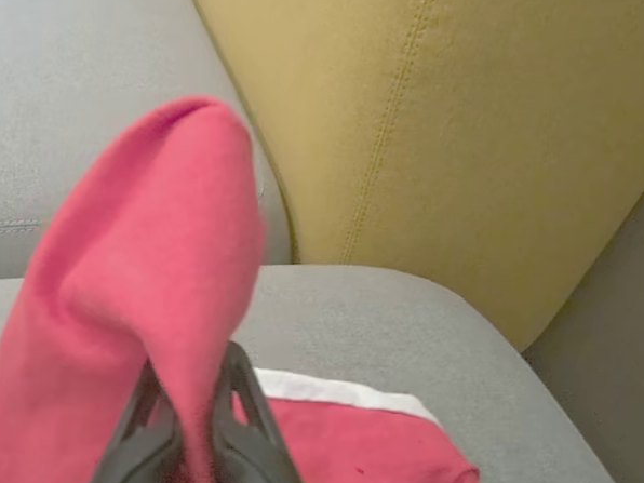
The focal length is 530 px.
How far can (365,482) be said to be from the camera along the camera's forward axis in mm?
240

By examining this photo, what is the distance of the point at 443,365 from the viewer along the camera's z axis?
0.372 metres

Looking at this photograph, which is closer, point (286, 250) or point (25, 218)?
point (25, 218)

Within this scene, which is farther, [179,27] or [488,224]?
[179,27]

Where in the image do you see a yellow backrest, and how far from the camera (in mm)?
(448, 45), 431 mm

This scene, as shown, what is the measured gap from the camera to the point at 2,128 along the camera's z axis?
516 millimetres

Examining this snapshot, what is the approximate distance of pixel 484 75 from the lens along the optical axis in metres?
0.444

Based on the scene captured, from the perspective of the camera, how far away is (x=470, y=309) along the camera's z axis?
450mm

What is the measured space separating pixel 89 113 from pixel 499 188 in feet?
1.374

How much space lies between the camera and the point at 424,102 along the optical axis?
0.452 m

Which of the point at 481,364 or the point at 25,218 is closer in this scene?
the point at 481,364

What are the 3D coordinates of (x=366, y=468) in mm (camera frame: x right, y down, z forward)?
(21, 104, 245)

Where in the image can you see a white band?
(348, 392)

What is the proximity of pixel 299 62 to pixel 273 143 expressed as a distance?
96mm

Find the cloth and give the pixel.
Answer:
(135, 294)

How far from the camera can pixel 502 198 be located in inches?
20.43

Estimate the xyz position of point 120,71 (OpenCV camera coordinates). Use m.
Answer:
(-0.256, -0.220, 0.675)

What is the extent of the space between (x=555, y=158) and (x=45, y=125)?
1.583 feet

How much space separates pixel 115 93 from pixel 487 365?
0.500 meters

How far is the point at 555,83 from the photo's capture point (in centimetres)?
46.4
